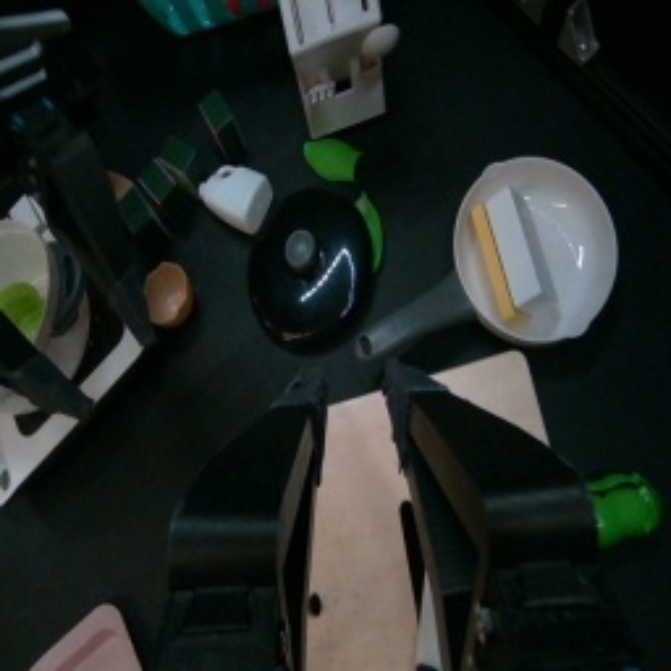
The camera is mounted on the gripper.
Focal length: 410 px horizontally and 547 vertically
Question: How much extra depth does the point at [397, 127] have over the white plate at pixel [538, 237]?
Options: 0.119 m | 0.068 m
Answer: 0.068 m

Question: Okay, the black pan at pixel [315, 263] versus the point at [612, 622]: which one's closer to the camera?
Options: the black pan at pixel [315, 263] | the point at [612, 622]
Answer: the point at [612, 622]

Question: Can you tell me whether the point at [342, 389] or the point at [187, 554] is closer to the camera?
Options: the point at [187, 554] | the point at [342, 389]
Answer: the point at [187, 554]

Question: How far away does the point at [486, 630] sit from the point where this was shot?
Options: 0.148 m | 0.075 m | 0.294 m
Answer: 0.075 m

